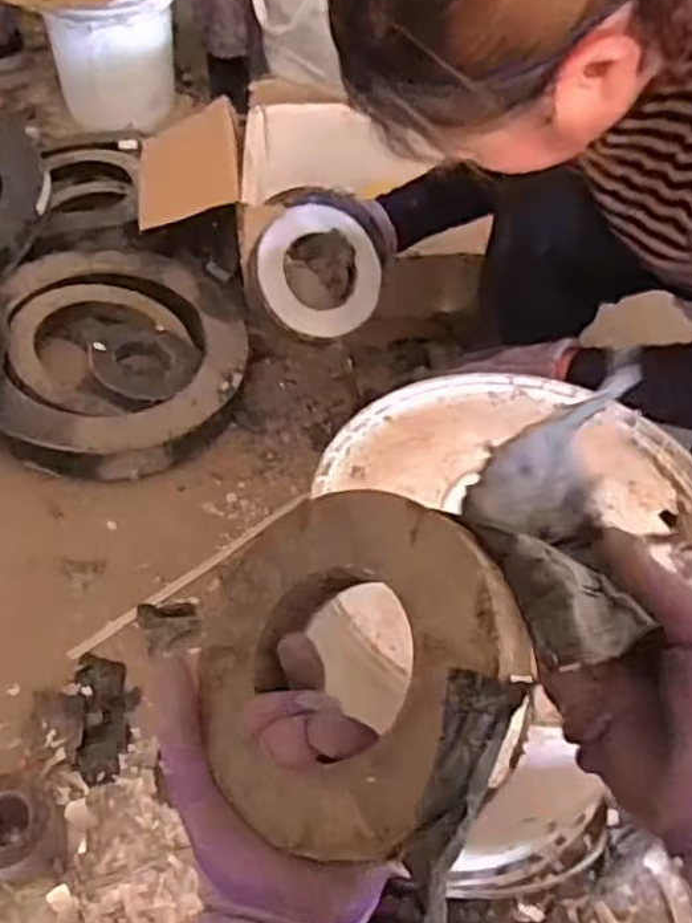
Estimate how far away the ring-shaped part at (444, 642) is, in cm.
33.5
